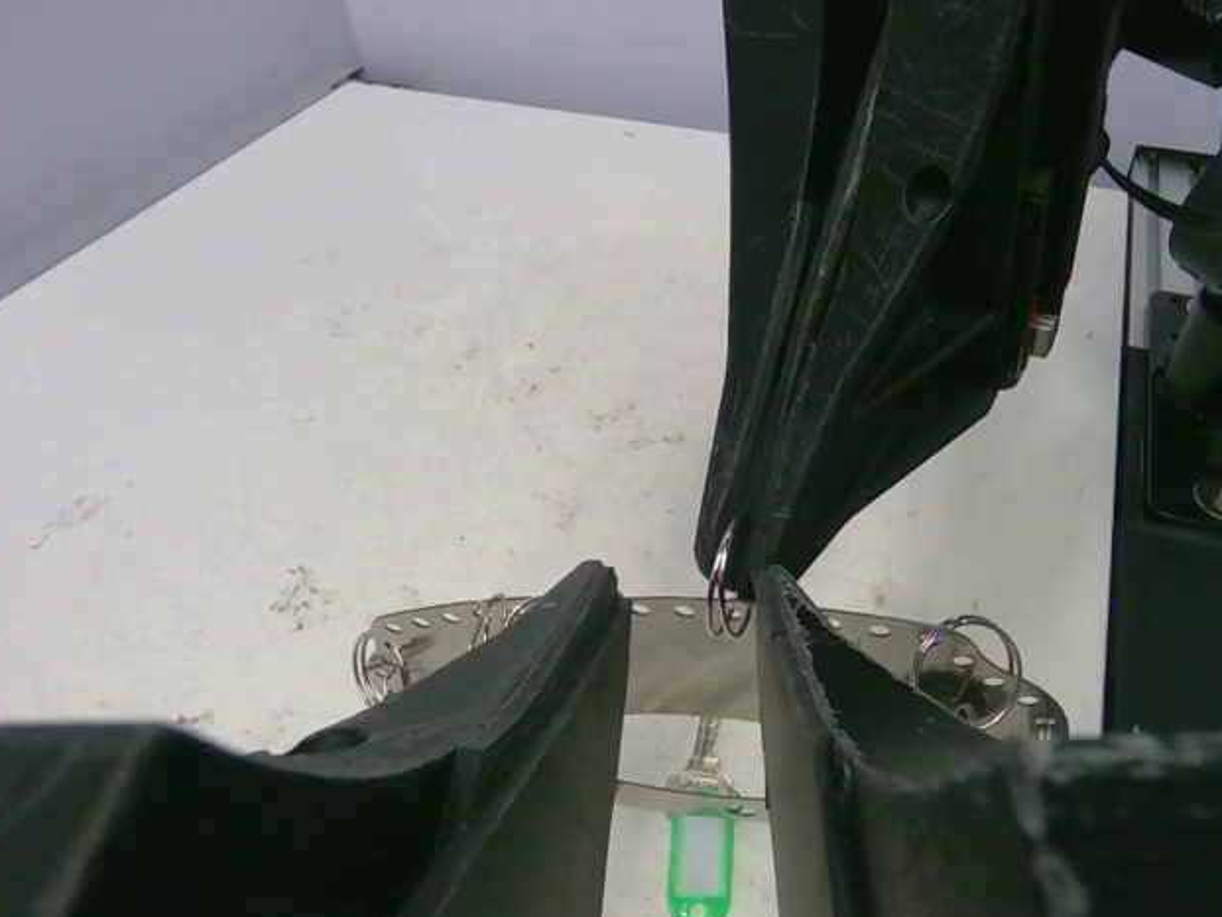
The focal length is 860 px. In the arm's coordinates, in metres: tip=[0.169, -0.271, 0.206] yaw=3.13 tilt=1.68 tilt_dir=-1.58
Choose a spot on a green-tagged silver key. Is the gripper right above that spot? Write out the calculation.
Green-tagged silver key: at (703, 831)
Where the gripper would land: below the image
Gap right in the image ≈ 0.001 m
Gap up in the image ≈ 0.037 m
Image right, in the arm's axes = (cos(yaw), sin(yaw)) = (cos(3.13), sin(3.13)) = (-1.000, 0.012)
Image up, in the arm's axes = (-sin(yaw), cos(yaw)) = (-0.012, -1.000)
Move = gap right × image right + gap up × image up = 0.001 × (-1.000, 0.012) + 0.037 × (-0.012, -1.000) = (-0.001, -0.037) m
New position = tip + move = (0.169, -0.271) + (-0.001, -0.037) = (0.168, -0.308) m
Distance to move = √((-0.001)² + (-0.037)²) = 0.037 m
Lined up (within 0.02 m)? 0.037 ≥ 0.02, so no
